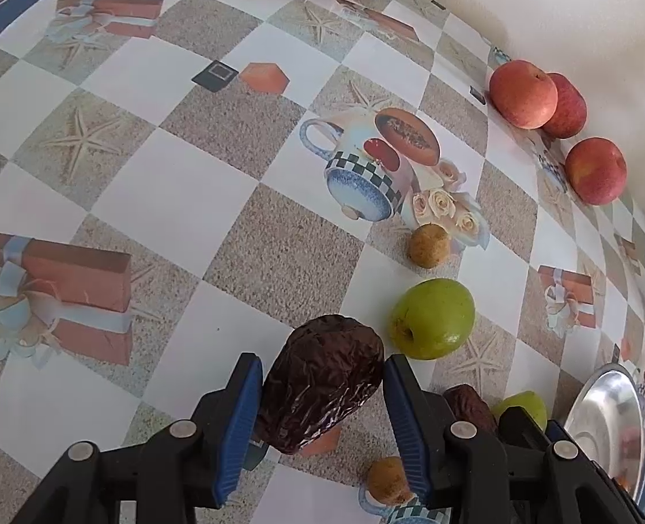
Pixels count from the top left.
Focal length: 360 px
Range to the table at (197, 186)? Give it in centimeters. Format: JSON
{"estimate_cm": 16.4}
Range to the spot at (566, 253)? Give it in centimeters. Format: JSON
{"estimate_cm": 26.0}
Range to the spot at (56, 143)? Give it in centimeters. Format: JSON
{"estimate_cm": 14.0}
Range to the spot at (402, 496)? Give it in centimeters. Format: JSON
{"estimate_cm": 13.2}
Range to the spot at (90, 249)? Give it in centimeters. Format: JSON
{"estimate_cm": 13.5}
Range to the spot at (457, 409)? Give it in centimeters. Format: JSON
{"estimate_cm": 15.8}
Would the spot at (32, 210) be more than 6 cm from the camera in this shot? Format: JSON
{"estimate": true}
